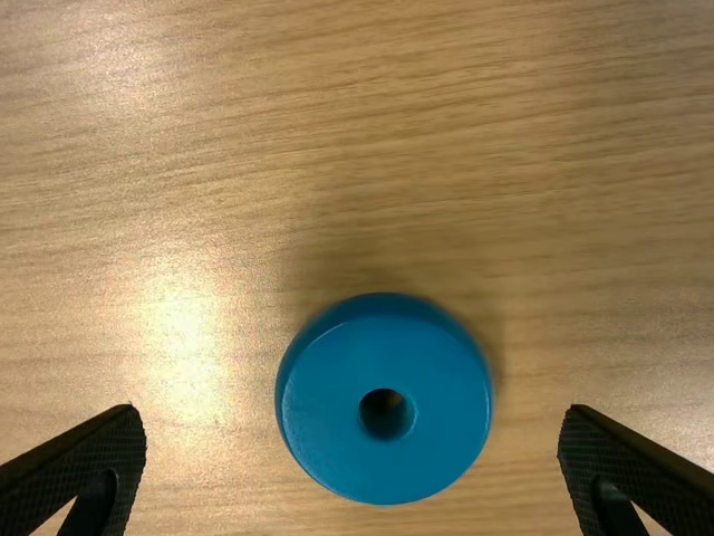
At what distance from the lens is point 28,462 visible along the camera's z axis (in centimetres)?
6.6

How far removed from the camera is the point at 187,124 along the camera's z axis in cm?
13.3

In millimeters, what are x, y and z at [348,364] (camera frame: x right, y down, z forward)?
(0, 27, 125)

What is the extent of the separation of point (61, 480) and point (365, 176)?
104 mm

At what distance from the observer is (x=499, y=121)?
130 millimetres

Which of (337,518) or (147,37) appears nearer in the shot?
(147,37)

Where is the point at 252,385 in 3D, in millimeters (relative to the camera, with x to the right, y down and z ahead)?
(-34, 40, 150)

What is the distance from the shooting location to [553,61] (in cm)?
12.6

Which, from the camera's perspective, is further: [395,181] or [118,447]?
[395,181]

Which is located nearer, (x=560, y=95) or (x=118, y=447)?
(x=118, y=447)

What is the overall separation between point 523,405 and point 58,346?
0.162 metres

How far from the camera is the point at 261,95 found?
0.429ft

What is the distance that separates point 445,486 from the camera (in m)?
0.133

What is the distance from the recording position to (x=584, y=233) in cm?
13.5

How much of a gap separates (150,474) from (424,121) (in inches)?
6.16

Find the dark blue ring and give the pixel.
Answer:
(335, 446)

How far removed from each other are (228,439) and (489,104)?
14.1cm

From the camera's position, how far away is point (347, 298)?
0.466ft
